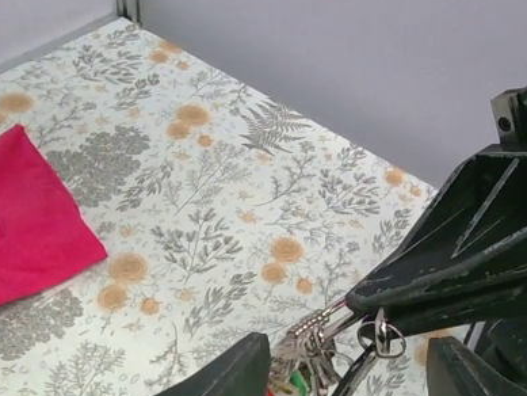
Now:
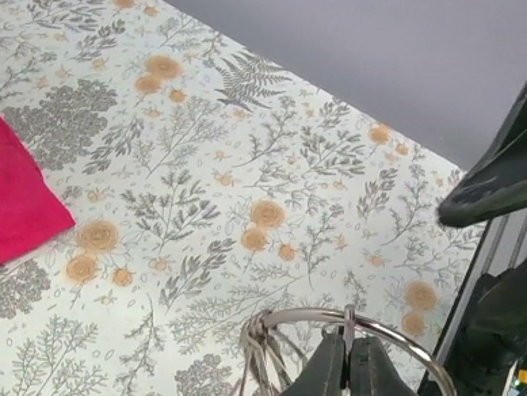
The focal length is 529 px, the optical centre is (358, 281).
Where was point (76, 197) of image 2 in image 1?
[109, 232]
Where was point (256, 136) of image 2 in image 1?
[277, 177]
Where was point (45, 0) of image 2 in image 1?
[88, 57]
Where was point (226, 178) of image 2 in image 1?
[249, 216]
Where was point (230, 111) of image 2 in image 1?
[254, 155]
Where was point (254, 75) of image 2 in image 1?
[276, 122]
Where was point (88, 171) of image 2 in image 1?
[121, 208]
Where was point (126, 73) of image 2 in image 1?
[159, 121]
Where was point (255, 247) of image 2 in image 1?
[274, 280]
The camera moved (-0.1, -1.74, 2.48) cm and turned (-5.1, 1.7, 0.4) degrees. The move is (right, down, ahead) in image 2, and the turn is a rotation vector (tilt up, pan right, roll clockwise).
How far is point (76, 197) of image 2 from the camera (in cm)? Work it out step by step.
Match in image 1: (109, 232)
Lens distortion: small
Without the rotation = (109, 232) rotated by (5.1, -1.7, -0.4) degrees = (86, 185)
Disparity in y = 185 - 197 = -12 px
Pixels from centre = 185 - 281 = -96 px
Depth = (focal length * move down - pixels from centre * move ahead) / disparity = (529 * (-1.74) - (-96) * 2.48) / (-12) = (-920.46 - (-238.08)) / (-12) = -682.38 / (-12) = 56.9 cm
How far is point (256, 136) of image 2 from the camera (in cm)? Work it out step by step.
Match in image 1: (277, 177)
Lens distortion: small
Without the rotation = (277, 177) rotated by (5.1, -1.7, -0.4) degrees = (258, 127)
Disparity in y = 127 - 136 = -9 px, too small to triangulate
Depth by eye ~ 67.5 cm
